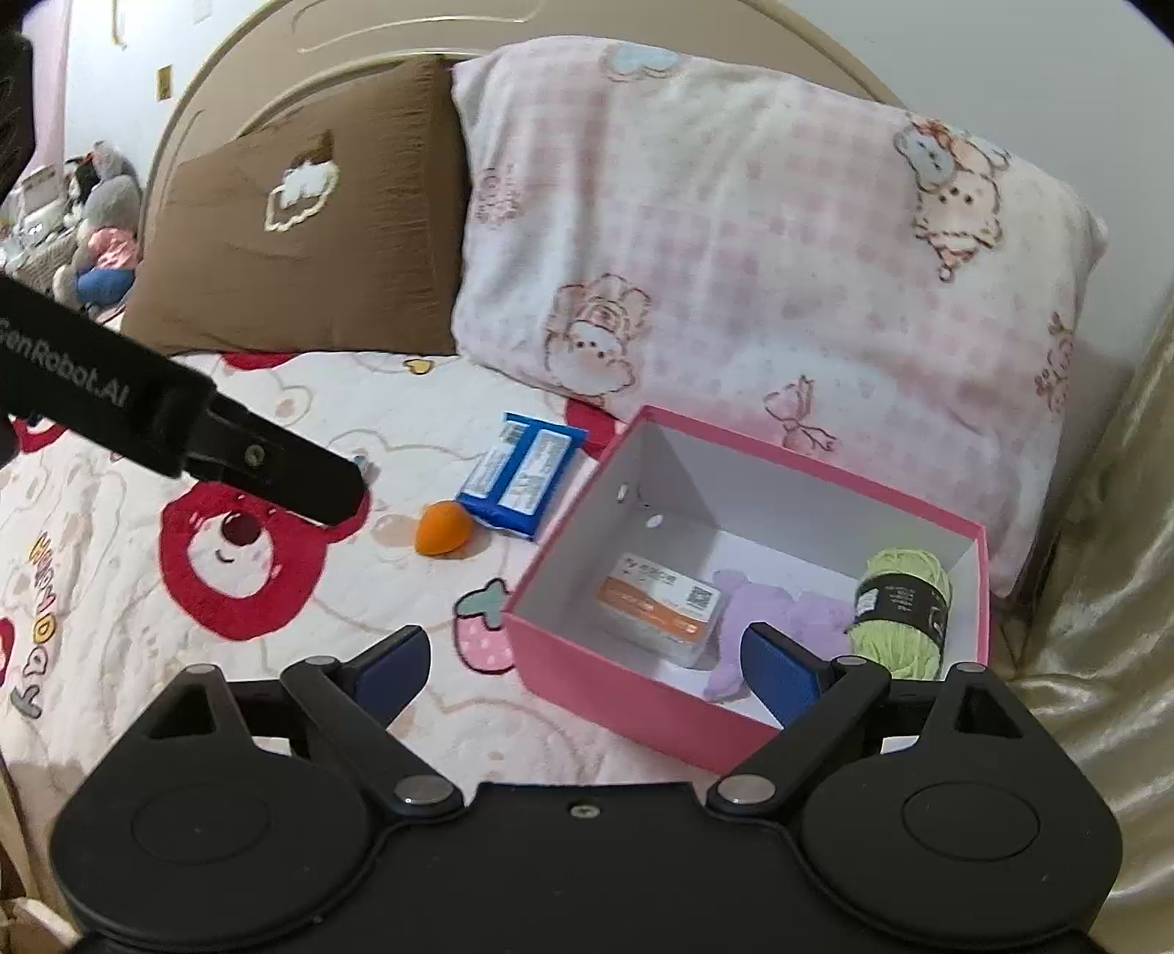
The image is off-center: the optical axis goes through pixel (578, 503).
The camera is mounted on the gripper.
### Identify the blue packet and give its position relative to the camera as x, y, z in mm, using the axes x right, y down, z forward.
(-61, -19, 464)

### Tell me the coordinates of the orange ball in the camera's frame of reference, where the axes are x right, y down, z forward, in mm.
(-109, 14, 426)

